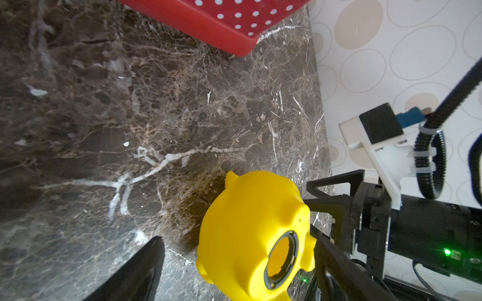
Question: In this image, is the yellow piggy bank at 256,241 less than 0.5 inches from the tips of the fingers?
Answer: no

